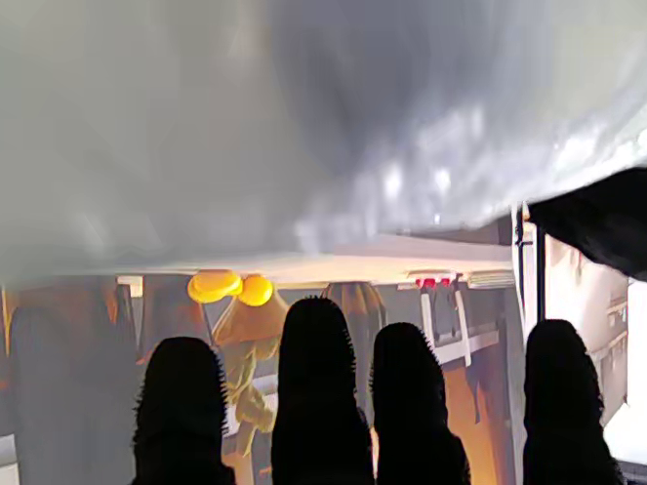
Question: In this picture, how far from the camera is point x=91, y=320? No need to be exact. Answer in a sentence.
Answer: In this image, the depth of point x=91, y=320 is roughly 43 cm.

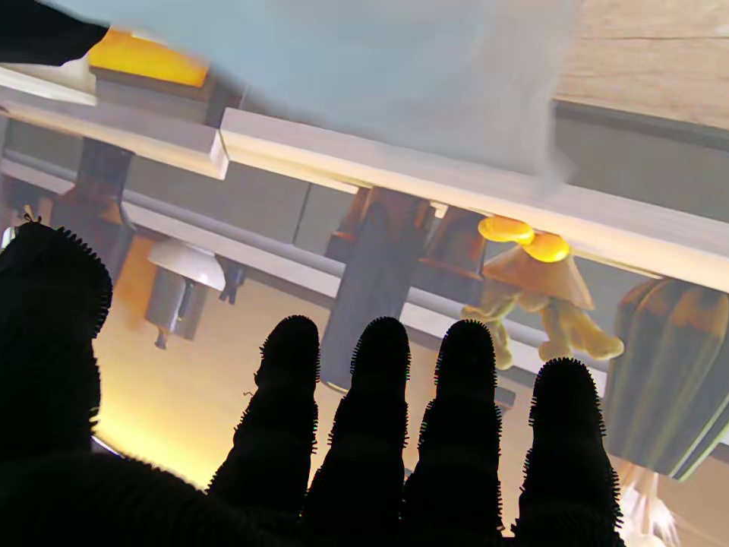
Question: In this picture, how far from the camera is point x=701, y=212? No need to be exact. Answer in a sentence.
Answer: In this image, the depth of point x=701, y=212 is roughly 40 cm.

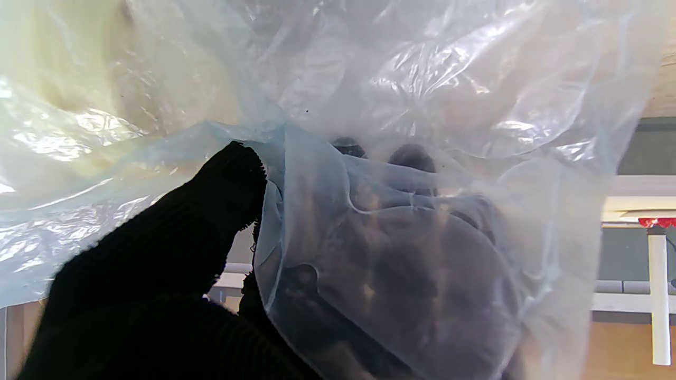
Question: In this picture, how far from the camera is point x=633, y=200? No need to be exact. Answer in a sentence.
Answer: In this image, the depth of point x=633, y=200 is roughly 40 cm.

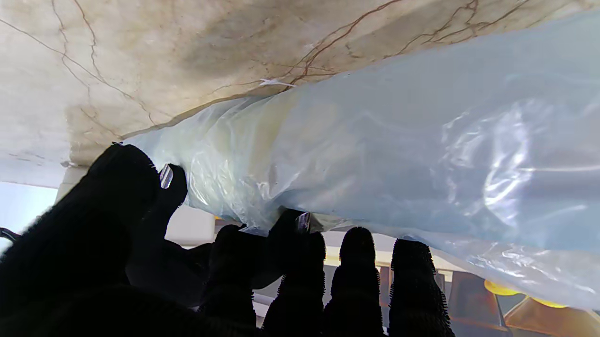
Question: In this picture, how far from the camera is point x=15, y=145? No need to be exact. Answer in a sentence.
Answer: In this image, the depth of point x=15, y=145 is roughly 32 cm.

